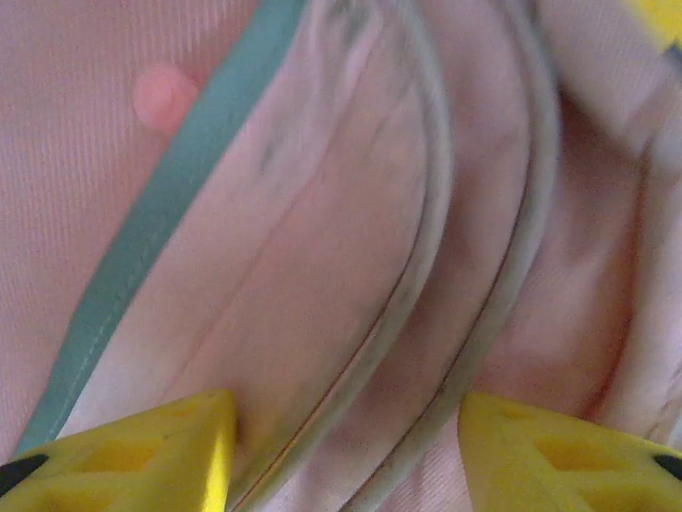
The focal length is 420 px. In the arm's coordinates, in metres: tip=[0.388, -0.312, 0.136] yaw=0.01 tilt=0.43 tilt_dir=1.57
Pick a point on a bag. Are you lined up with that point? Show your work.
Bag: pixel (321, 253)
Going straight down, the gripper lands at: (345, 411)
Gap right in the picture ≈ -0.006 m
Gap up in the picture ≈ 0.035 m
Picture right, in the arm's axes = (cos(yaw), sin(yaw)) = (cos(0.01), sin(0.01)) = (1.000, 0.010)
Picture up, in the arm's axes = (-sin(yaw), cos(yaw)) = (-0.010, 1.000)
Move = gap right × picture right + gap up × picture up = -0.006 × (1.000, 0.010) + 0.035 × (-0.010, 1.000) = (-0.006, 0.035) m
Target = tip + move = (0.388, -0.312) + (-0.006, 0.035) = (0.382, -0.277) m
Distance to move = √((-0.006)² + 0.035²) = 0.036 m
Lined up (within 0.02 m)? 0.036 ≥ 0.02, so no
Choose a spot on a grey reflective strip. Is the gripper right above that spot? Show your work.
Grey reflective strip: pixel (238, 84)
Going straight down, the gripper lands at: (345, 411)
Gap right in the picture ≈ -0.025 m
Gap up in the picture ≈ 0.075 m
Picture right, in the arm's axes = (cos(yaw), sin(yaw)) = (cos(0.01), sin(0.01)) = (1.000, 0.010)
Picture up, in the arm's axes = (-sin(yaw), cos(yaw)) = (-0.010, 1.000)
Move = gap right × picture right + gap up × picture up = -0.025 × (1.000, 0.010) + 0.075 × (-0.010, 1.000) = (-0.026, 0.075) m
Target = tip + move = (0.388, -0.312) + (-0.026, 0.075) = (0.362, -0.237) m
Distance to move = √((-0.026)² + 0.075²) = 0.079 m
Lined up (within 0.02 m)? 0.079 ≥ 0.02, so no
